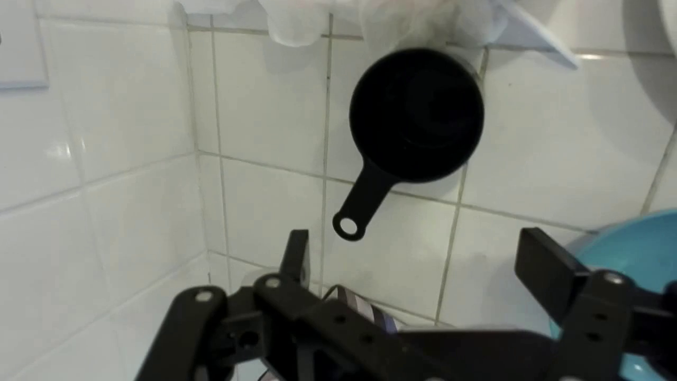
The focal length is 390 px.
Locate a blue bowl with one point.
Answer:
(629,248)

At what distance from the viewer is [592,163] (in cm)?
24.5

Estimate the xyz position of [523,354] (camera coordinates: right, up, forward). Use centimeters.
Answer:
(4.1, -3.7, 8.8)

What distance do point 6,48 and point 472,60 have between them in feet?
0.939

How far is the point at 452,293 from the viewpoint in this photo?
319mm

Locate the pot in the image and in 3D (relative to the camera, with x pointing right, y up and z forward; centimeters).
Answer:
(418, 116), at (5.3, 5.3, 26.8)

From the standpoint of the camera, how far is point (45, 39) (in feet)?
0.815

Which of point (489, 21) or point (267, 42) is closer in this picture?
point (489, 21)

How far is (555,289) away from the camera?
13.3 cm

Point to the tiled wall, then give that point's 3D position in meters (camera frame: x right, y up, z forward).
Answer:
(132,121), at (-0.171, 0.059, 0.318)

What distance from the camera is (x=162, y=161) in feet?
1.165

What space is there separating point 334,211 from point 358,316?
0.827 ft

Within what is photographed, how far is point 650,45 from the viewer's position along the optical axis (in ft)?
0.704

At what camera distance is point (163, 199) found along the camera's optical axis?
0.365 m

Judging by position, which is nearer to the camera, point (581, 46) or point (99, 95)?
point (581, 46)

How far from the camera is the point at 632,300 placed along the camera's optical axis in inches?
4.18

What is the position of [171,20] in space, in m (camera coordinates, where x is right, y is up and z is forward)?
(-0.145, 0.147, 0.331)

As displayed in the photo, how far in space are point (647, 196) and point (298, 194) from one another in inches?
10.02

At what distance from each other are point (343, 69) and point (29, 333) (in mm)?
298
